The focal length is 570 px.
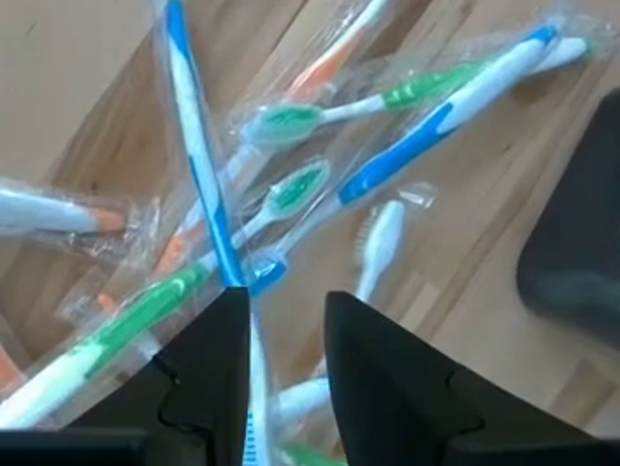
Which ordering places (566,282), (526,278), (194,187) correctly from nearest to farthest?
(194,187) < (566,282) < (526,278)

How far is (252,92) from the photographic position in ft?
0.763

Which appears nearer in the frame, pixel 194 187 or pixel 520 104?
pixel 194 187

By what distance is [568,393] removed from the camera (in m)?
0.318

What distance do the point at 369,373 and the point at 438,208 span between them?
202mm

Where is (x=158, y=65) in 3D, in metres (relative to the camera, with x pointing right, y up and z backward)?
(-0.060, 0.066, -0.217)

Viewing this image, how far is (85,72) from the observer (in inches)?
8.15

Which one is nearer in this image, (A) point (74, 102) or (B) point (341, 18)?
(A) point (74, 102)

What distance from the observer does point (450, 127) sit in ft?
0.817

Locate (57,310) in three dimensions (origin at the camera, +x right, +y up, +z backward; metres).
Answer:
(-0.098, -0.030, -0.211)

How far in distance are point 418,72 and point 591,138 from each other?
9.8 cm

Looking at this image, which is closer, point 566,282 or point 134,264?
point 134,264

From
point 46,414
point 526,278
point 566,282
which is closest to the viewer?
point 46,414

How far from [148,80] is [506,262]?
0.190 metres

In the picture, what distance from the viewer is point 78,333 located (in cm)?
21.3

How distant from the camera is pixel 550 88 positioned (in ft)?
0.941

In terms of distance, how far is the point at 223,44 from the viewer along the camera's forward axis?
0.741 feet

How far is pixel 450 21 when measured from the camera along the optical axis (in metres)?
0.262

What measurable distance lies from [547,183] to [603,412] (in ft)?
0.435

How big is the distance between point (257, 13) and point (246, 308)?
6.47 inches

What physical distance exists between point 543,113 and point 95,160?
0.690 ft

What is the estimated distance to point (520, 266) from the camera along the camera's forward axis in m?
0.293

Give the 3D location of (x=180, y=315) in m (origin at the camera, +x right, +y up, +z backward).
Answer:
(-0.051, -0.032, -0.219)
